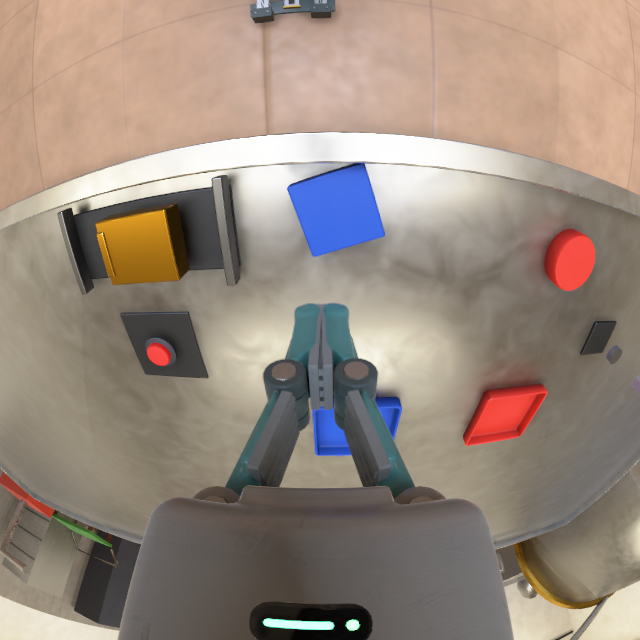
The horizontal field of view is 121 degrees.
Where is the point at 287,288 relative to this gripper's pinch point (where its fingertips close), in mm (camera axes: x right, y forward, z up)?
(-33, 163, 41)

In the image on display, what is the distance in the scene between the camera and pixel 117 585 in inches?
140.72

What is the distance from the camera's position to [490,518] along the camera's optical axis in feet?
2.360

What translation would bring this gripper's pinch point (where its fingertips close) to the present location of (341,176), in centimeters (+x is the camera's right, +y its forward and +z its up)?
(1.6, 8.5, 12.3)

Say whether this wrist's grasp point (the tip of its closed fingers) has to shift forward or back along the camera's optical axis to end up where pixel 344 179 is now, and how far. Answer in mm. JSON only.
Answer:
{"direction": "forward", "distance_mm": 87}

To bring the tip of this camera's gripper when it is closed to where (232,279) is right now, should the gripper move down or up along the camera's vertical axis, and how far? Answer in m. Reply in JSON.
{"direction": "up", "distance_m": 0.046}

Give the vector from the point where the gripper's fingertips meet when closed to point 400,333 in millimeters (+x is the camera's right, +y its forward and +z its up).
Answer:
(88, 191, -5)

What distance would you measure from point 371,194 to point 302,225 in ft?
0.205

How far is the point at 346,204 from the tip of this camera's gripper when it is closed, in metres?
0.144

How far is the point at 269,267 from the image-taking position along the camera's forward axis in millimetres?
287

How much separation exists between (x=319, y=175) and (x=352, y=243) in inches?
2.53

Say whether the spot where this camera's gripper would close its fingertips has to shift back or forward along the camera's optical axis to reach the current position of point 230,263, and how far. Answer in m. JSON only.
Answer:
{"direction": "forward", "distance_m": 0.121}

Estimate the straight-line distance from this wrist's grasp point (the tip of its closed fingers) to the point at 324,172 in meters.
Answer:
0.167

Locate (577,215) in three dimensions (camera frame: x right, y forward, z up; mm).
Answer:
(287, 238, 116)

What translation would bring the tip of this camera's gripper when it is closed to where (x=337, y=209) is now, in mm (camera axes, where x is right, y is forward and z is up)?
(13, 101, 100)

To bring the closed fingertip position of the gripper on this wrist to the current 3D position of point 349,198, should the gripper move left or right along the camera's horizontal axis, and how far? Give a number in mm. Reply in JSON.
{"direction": "right", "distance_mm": 23}

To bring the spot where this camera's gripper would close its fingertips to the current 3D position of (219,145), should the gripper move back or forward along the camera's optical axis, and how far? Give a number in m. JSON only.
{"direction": "forward", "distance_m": 0.062}

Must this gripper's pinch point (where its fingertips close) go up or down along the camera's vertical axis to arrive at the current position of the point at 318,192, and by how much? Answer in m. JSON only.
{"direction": "up", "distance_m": 0.112}

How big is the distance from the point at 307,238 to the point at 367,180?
70mm

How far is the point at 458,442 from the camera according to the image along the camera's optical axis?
17.65 inches
